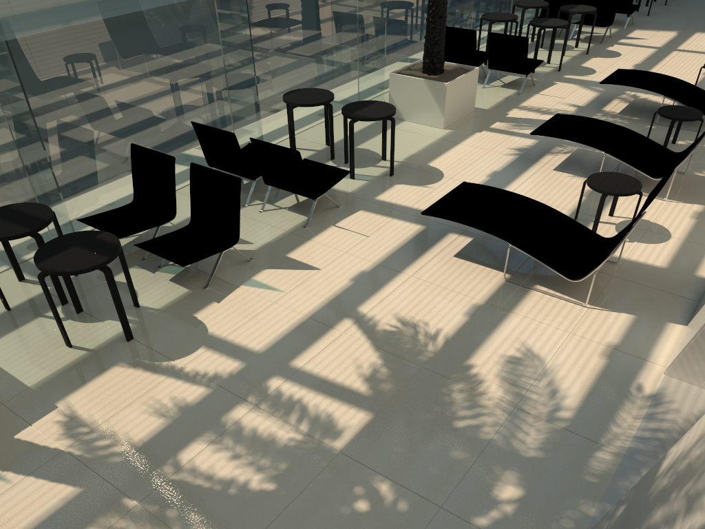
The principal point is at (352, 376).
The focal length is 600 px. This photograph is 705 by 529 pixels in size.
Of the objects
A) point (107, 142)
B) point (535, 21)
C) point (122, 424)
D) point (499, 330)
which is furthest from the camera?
point (535, 21)

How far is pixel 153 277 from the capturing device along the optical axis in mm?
6062

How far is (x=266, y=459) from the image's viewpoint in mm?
4237

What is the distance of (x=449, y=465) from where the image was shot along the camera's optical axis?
4170mm

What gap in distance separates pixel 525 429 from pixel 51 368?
3867 mm

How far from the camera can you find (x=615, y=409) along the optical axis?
4550mm

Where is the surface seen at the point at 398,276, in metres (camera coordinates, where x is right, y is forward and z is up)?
(0.46, 6.00, 1.00)

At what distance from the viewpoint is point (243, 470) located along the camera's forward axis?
13.7 ft

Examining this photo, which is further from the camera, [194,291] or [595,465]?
[194,291]

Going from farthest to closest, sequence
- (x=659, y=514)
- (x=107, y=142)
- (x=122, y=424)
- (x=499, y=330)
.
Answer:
(x=107, y=142), (x=499, y=330), (x=122, y=424), (x=659, y=514)

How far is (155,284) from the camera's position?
596 cm

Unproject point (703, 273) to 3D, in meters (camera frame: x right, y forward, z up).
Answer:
(3.49, 5.95, 1.02)

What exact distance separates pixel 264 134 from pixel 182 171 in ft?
4.99

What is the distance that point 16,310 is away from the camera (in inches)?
223

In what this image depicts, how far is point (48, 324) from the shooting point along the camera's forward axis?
18.0 feet

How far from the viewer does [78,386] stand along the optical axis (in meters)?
4.85

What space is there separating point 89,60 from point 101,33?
298 mm

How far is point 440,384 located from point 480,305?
1.18 meters

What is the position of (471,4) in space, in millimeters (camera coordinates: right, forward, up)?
(2125, 10742, 6651)

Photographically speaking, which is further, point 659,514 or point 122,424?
point 122,424

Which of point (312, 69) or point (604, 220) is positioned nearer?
point (604, 220)

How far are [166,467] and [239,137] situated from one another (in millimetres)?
5368

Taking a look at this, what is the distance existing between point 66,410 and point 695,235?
6466 millimetres
